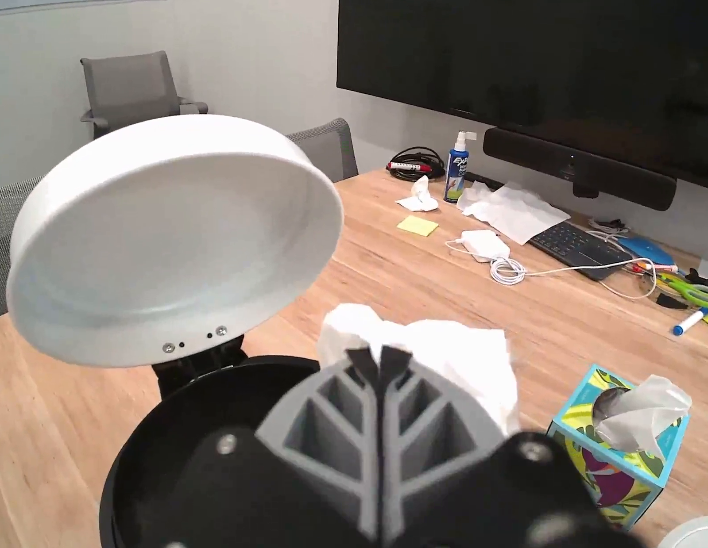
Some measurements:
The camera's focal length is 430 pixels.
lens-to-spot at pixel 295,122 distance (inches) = 69.8
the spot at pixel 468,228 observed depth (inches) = 39.5
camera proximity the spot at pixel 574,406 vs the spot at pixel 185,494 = spot at pixel 185,494
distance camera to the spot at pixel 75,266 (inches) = 8.5
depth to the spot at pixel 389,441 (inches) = 3.5
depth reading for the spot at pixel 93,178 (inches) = 6.0
